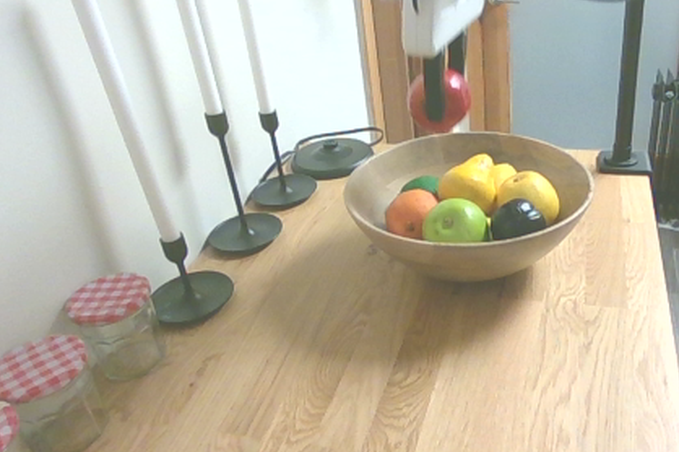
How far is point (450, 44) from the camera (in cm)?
79.6
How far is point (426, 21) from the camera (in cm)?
65.4
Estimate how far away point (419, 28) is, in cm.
66.0
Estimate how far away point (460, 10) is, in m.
0.734
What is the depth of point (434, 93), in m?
0.766
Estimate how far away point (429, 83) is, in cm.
75.9
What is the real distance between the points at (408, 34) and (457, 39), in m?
0.134
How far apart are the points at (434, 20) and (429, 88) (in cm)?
11.7
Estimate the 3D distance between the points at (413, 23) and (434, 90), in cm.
11.7
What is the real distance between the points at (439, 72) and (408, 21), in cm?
9.5
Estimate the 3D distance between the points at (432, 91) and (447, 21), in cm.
9.4
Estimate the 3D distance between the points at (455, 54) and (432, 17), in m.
0.150
